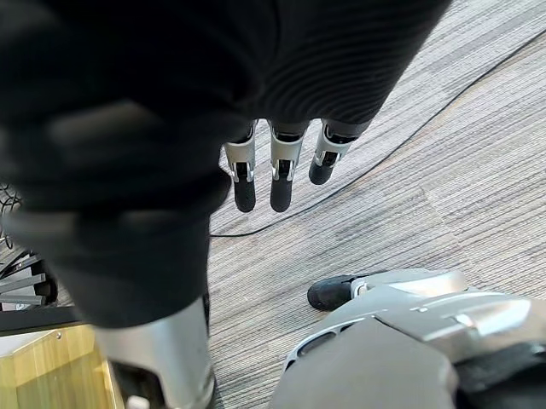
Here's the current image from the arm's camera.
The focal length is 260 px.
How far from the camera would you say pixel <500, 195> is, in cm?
47.3
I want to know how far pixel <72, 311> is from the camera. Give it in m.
0.370
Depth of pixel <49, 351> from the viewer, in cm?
34.0
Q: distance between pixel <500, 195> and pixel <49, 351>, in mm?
769
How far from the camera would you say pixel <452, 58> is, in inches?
21.6
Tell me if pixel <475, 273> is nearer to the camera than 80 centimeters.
Yep.
